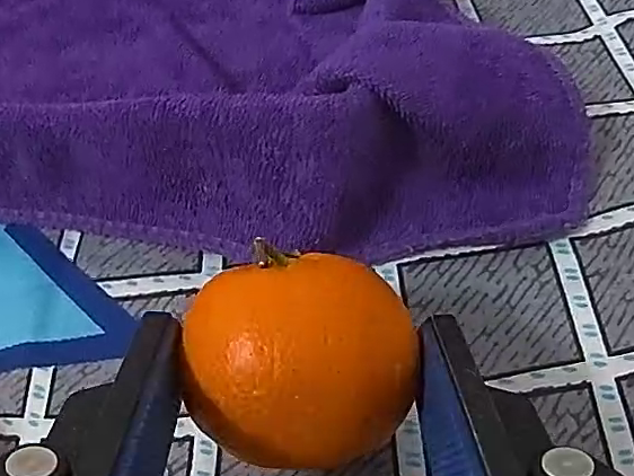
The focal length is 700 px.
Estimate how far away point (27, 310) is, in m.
0.171
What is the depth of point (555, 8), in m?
0.230
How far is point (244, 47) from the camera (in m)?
0.234
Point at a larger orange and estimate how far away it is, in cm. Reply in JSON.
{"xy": [300, 346], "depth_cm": 9.7}
